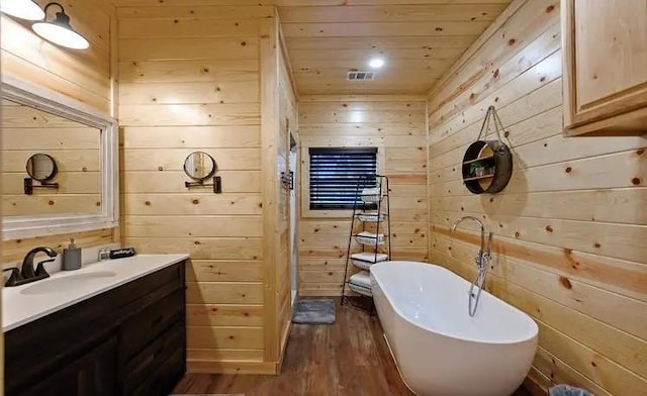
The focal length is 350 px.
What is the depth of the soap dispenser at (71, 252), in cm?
204.3
